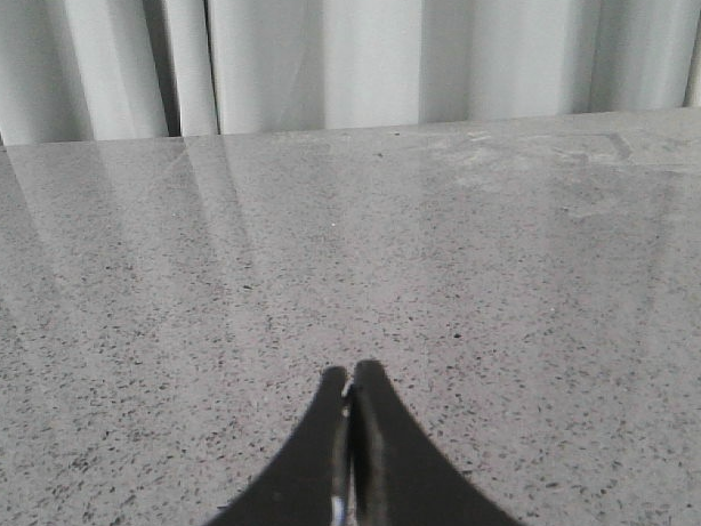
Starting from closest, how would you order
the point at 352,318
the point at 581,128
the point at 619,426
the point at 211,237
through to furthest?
the point at 619,426 → the point at 352,318 → the point at 211,237 → the point at 581,128

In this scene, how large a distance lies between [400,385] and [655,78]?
1.836 ft

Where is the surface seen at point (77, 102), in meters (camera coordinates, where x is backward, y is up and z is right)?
(-0.662, 0.189, -0.321)

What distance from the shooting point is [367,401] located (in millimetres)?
95

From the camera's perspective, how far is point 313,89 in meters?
0.638

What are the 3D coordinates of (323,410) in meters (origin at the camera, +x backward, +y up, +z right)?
(-0.093, -0.024, -0.004)

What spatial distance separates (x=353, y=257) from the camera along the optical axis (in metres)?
0.354

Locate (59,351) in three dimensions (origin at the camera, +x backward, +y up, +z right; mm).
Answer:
(-280, -44, -143)

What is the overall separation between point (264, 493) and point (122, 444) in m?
0.175

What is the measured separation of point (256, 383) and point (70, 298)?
147mm

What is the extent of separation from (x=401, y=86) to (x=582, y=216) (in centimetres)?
30.9

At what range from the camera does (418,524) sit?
6.3 centimetres

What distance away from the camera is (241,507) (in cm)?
6.8

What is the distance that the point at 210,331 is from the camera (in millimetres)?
288

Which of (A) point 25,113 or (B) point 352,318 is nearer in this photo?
(B) point 352,318

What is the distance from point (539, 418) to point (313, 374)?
96 millimetres

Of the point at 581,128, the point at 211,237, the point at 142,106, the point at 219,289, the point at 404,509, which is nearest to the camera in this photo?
the point at 404,509

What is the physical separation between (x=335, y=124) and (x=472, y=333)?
0.437 metres

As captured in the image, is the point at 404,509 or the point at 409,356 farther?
the point at 409,356

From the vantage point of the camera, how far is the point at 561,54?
0.606 m

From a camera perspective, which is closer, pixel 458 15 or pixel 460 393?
pixel 460 393

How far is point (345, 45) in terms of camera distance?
0.611 metres

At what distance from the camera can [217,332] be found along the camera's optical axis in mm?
286
